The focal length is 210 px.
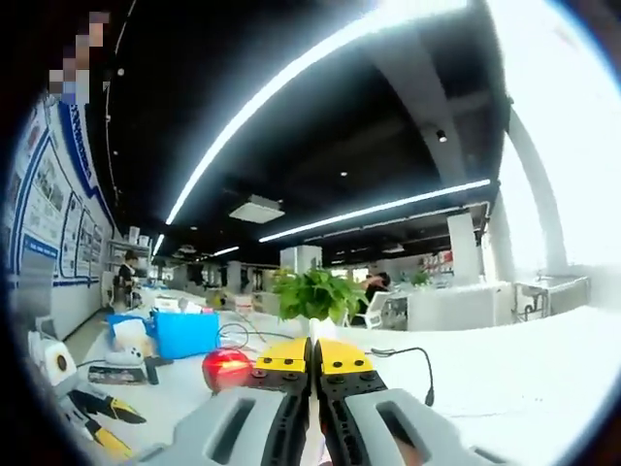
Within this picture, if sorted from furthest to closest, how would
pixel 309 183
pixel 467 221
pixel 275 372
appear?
pixel 467 221, pixel 309 183, pixel 275 372

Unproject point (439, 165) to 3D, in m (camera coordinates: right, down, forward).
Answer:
(1.826, -1.169, 2.730)

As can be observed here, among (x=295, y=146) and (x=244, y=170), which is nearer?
(x=295, y=146)

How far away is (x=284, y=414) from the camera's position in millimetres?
45

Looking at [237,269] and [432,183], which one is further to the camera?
[237,269]

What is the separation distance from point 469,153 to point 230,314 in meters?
3.623

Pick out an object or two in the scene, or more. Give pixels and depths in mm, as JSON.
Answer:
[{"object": "potted plant", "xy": [312, 291], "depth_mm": 732}, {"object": "blue bin", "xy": [184, 333], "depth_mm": 471}]

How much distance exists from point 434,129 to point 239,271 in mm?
5457

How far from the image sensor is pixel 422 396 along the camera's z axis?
0.284 metres

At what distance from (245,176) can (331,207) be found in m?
1.840

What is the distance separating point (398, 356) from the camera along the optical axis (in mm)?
539

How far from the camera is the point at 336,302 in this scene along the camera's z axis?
717 millimetres

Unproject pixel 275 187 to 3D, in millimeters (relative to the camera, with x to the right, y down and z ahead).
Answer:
(-859, -925, 3531)

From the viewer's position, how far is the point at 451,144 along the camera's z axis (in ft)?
7.352

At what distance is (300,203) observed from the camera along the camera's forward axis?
160.99 inches

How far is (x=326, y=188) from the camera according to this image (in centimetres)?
357.0

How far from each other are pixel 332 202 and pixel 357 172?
41.48 inches

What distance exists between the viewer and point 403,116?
77.52 inches
